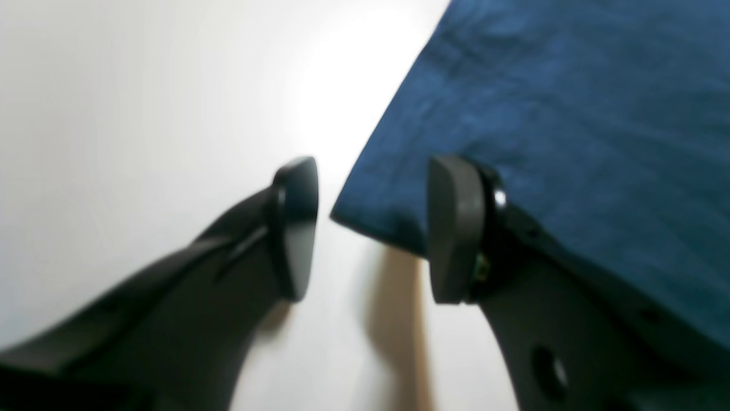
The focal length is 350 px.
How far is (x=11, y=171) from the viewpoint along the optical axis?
11.8cm

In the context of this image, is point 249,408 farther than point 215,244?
Yes

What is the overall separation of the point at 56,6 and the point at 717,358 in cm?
20.6

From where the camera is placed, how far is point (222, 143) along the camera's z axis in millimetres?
127

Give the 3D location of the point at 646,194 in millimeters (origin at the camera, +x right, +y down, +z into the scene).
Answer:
(130, -5, 153)

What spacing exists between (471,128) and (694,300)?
0.128 metres

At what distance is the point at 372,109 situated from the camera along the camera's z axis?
13.6 centimetres

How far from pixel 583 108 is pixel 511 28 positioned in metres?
0.050

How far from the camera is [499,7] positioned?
0.493ft

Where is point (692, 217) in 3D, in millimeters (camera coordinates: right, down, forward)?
(153, 6, 153)

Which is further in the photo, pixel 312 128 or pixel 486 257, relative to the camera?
pixel 312 128

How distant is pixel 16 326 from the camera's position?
11.2 cm

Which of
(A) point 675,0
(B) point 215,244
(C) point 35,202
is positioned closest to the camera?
(B) point 215,244

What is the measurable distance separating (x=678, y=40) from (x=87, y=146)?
267 mm

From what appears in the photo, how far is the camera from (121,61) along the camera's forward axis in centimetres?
12.8

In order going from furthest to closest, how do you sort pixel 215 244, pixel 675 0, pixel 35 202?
pixel 675 0, pixel 35 202, pixel 215 244

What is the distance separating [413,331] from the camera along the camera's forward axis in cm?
12.8

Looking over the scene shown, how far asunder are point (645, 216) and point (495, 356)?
9.7 centimetres

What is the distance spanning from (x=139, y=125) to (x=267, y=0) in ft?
0.225

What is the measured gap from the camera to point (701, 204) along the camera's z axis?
154 millimetres

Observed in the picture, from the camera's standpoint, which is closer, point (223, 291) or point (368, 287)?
point (223, 291)

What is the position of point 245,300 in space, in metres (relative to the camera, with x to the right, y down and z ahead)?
(-0.028, 0.023, 0.084)

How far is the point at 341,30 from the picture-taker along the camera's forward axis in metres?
0.139
